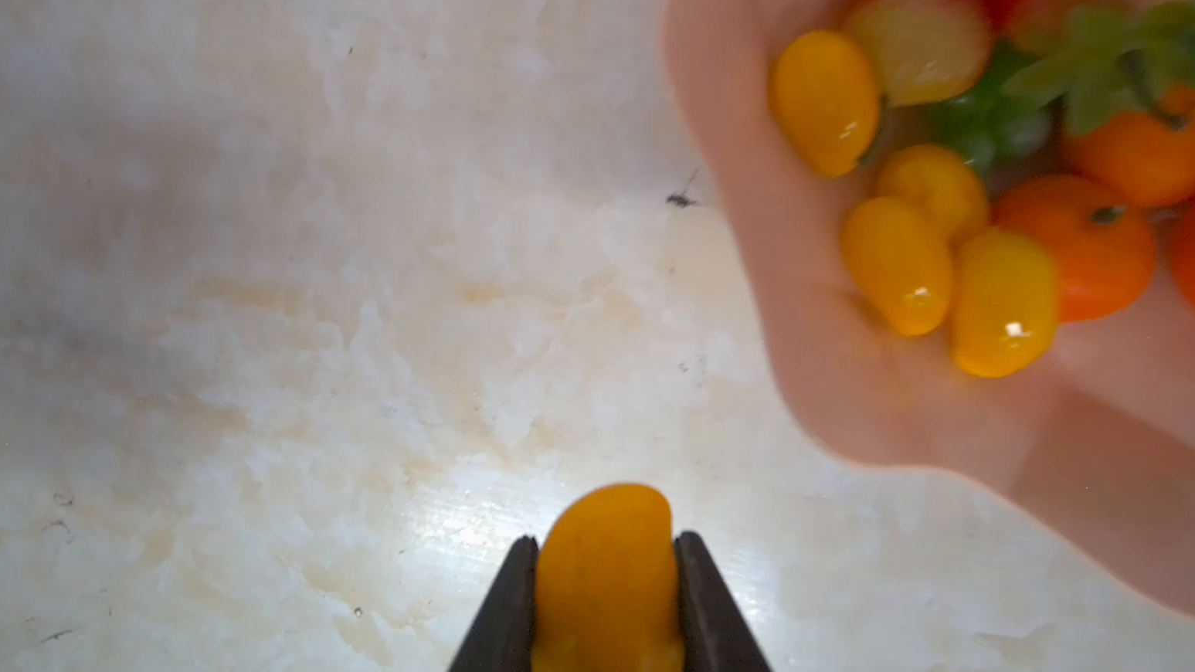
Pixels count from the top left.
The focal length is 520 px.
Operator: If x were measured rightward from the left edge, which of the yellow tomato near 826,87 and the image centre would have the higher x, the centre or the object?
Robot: the object
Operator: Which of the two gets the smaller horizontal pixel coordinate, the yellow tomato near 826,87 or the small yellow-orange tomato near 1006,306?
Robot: the yellow tomato
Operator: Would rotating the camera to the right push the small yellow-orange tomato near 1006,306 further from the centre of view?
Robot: no
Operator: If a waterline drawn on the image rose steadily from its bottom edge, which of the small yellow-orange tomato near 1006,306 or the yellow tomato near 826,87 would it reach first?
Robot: the small yellow-orange tomato
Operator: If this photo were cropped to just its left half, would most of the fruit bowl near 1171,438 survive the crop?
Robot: no
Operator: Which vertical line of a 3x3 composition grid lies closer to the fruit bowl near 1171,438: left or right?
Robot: right
